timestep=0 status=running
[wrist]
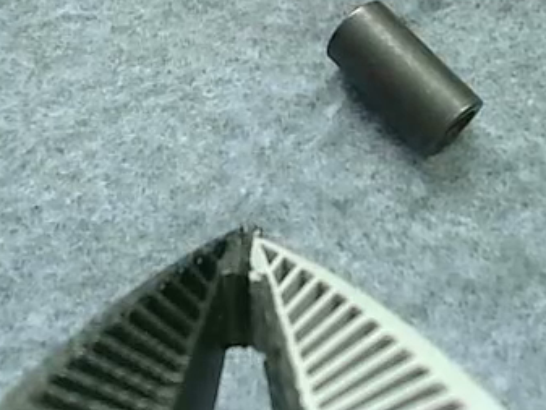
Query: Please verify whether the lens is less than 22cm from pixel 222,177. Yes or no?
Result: yes
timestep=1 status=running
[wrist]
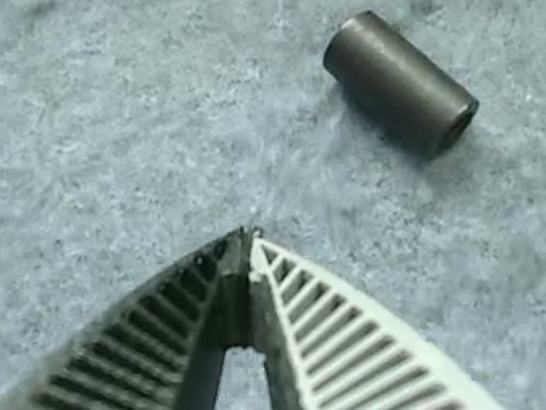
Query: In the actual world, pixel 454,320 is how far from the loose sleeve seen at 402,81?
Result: about 5.3cm
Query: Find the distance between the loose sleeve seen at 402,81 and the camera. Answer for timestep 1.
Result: about 16.0cm
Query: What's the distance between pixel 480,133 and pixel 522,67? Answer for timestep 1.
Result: about 1.9cm
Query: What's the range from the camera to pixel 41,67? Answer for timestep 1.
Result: about 19.6cm
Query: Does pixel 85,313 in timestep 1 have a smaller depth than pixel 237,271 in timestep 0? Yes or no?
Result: no
